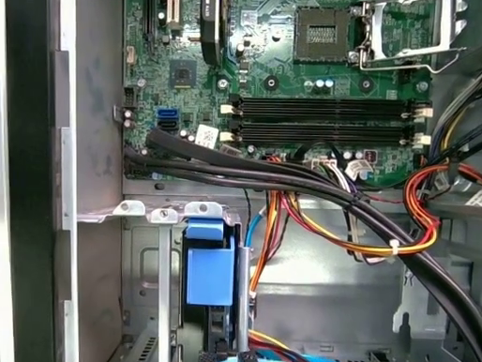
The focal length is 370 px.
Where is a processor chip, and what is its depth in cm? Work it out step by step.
Position in the image: (322, 28)
Opposite edges: (295, 34), (347, 36)
Span in pixels = √((347 - 295)² + (36 - 34)²) = 52 px
Physical span ≈ 4.1 cm
Depth = focal length · physical span / span in pixels = 370 · 4.1 / 52 = 29.2 cm
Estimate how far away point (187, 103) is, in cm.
30.2
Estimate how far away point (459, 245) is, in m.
0.253
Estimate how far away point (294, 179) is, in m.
0.241
